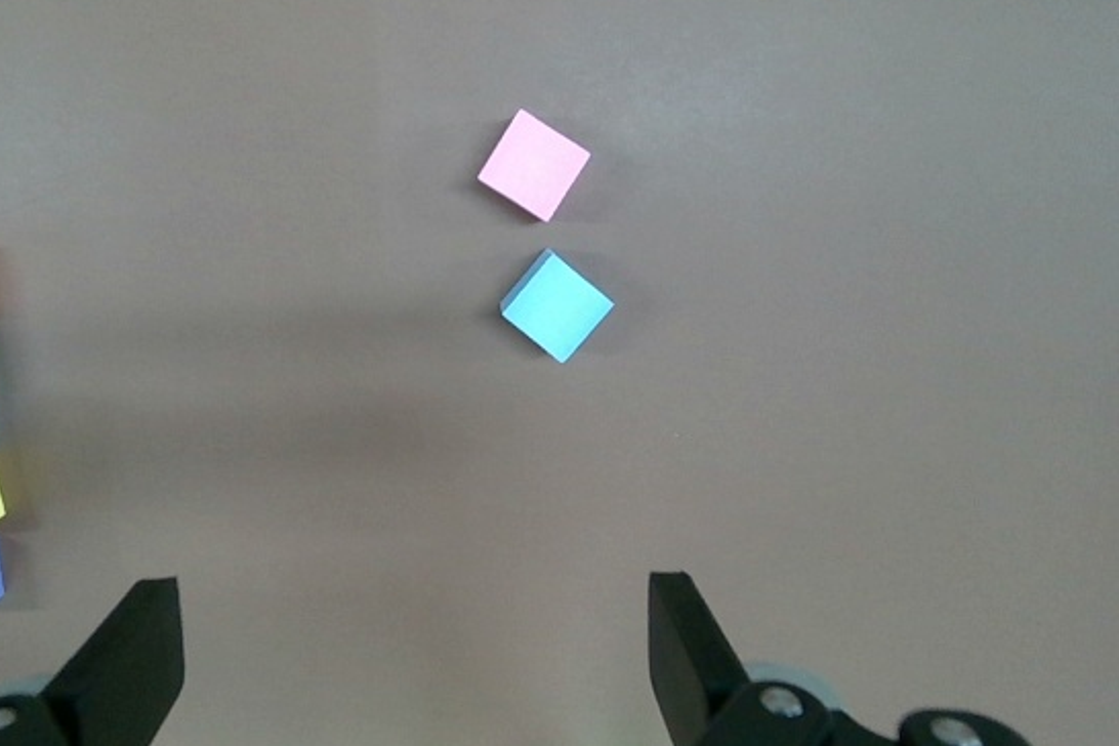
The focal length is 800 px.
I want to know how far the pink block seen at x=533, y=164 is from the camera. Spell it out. fifty-eight centimetres
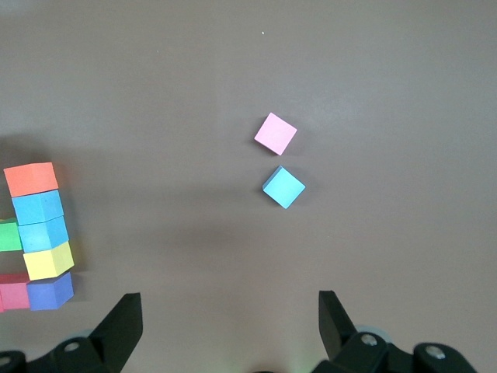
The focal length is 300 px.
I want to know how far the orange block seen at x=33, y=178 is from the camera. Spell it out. sixty centimetres
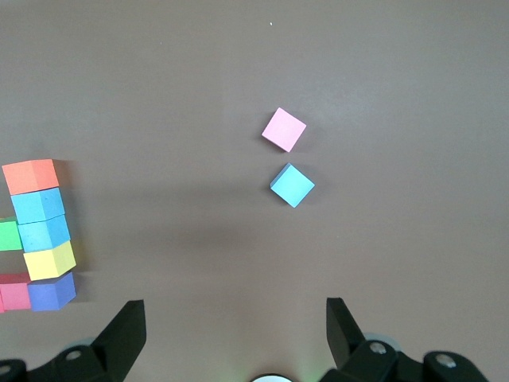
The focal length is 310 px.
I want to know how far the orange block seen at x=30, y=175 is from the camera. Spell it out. sixty centimetres
